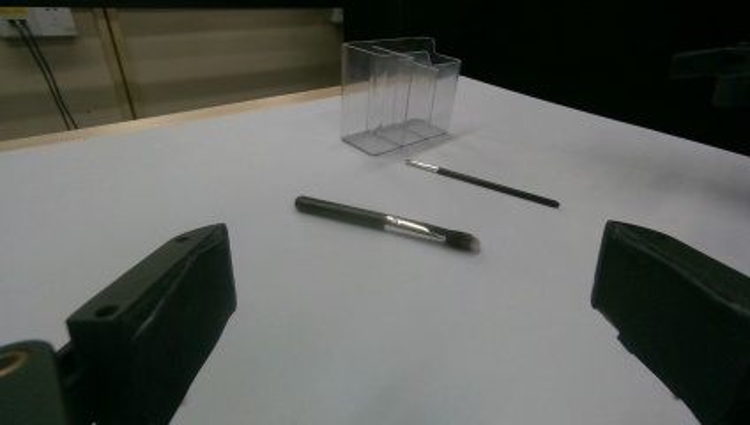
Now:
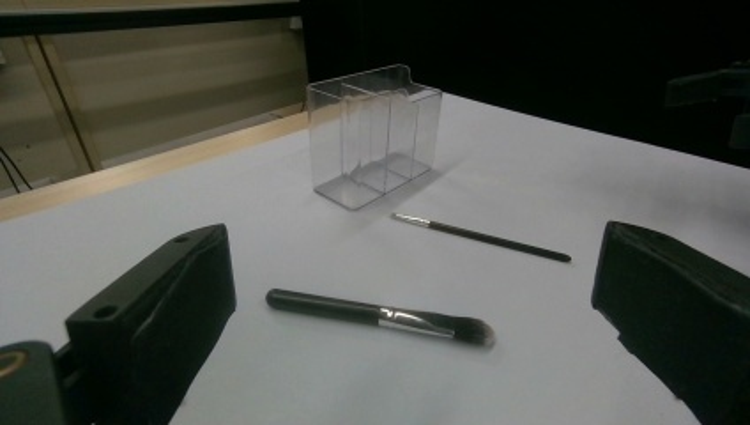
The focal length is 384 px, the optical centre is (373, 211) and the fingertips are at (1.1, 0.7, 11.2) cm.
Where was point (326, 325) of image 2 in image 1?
[341, 225]
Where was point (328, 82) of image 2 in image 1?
[362, 42]
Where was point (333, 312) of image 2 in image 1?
[348, 217]
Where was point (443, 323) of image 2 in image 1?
[438, 231]
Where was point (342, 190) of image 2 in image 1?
[365, 140]
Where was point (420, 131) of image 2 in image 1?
[437, 102]
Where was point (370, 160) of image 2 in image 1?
[392, 121]
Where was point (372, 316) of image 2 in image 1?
[380, 221]
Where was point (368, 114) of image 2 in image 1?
[394, 80]
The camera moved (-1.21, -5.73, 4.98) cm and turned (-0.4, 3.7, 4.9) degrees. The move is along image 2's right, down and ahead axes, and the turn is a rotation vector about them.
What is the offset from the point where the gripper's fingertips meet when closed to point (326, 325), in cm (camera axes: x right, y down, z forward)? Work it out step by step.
In image 1: (341, 225)
Lens distortion: small
With the camera's turn undone = (341, 225) rotated by (0.4, -3.7, -4.9) degrees = (317, 226)
Parallax in y = 226 - 325 = -99 px
Pixels from centre = 226 - 211 = 15 px
Depth = (focal length · move down - pixels from centre · move ahead) / parallax = (384 · (-5.73) - 15 · 4.98) / (-99) = (-2200.32 - 74.7) / (-99) = -2275.02 / (-99) = 23.0 cm
Right of the camera = (x - centre x) · depth / focal length = (326 - 373) · 23.0 / 384 = -2.8 cm
Down from the camera = (y - centre y) · depth / focal length = (325 - 211) · 23.0 / 384 = 6.8 cm
Offset = (right, down, depth) - fingertips = (-2.8, 6.8, 23.0) - (1.1, 0.7, 11.2) = (-3.9, 6.1, 11.8) cm
Between the fingers? no
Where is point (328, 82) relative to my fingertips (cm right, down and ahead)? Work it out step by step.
In image 1: (362, 42)
Lens distortion: small
With the camera's turn undone = (362, 42) rotated by (0.4, -3.7, -4.9) degrees = (322, 41)
Parallax in y = 41 - 82 = -41 px
Pixels from centre = 41 - 211 = -170 px
Depth = (focal length · move down - pixels from centre · move ahead) / parallax = (384 · (-5.73) - (-170) · 4.98) / (-41) = (-2200.32 - (-846.6)) / (-41) = -1353.72 / (-41) = 33.0 cm
Right of the camera = (x - centre x) · depth / focal length = (328 - 373) · 33.0 / 384 = -3.9 cm
Down from the camera = (y - centre y) · depth / focal length = (82 - 211) · 33.0 / 384 = -11.1 cm
Offset = (right, down, depth) - fingertips = (-3.9, -11.1, 33.0) - (1.1, 0.7, 11.2) = (-5.0, -11.8, 21.8) cm
Between the fingers? no
